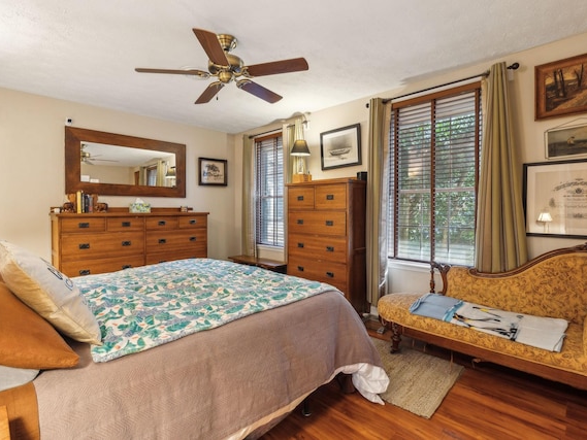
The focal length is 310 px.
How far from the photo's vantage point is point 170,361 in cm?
120

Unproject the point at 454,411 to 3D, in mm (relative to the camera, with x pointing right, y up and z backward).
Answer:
(1014, -1211, -1967)

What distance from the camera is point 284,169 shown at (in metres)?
4.51

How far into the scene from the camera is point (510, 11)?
2130mm

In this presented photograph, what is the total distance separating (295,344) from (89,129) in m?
3.87

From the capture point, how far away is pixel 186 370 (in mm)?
1219

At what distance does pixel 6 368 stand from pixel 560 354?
272 cm

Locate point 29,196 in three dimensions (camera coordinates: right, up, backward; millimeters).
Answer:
(-3039, 274, -3468)

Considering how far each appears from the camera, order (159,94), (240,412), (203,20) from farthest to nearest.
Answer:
(159,94) → (203,20) → (240,412)

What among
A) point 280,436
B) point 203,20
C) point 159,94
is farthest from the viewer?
point 159,94

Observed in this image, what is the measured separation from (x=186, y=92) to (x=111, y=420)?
10.6ft

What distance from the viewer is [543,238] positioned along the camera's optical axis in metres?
2.64

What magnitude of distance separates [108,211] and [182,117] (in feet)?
5.42

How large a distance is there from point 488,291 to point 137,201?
4087mm

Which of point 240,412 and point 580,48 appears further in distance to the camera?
point 580,48

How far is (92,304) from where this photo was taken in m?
1.67

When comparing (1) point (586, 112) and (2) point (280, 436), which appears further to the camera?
(1) point (586, 112)

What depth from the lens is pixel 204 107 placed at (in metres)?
3.97

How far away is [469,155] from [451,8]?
1.38m

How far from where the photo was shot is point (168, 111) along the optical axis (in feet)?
13.5

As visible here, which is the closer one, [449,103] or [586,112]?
[586,112]

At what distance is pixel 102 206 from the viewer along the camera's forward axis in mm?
3788

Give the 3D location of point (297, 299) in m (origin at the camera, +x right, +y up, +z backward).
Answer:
(0.02, -0.48, -1.86)
